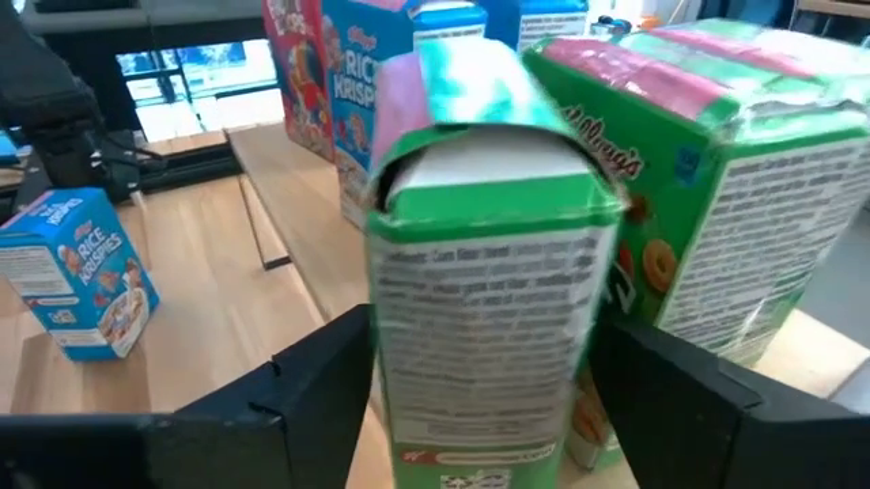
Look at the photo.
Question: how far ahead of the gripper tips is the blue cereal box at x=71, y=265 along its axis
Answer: The forward distance from the fingertips along the tool axis to the blue cereal box at x=71, y=265 is 19 centimetres.

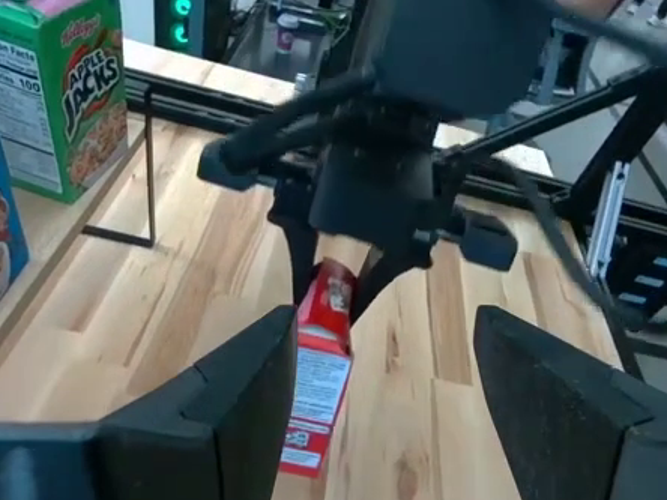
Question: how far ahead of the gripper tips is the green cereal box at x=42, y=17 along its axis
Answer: The forward distance from the fingertips along the tool axis to the green cereal box at x=42, y=17 is 17 centimetres.

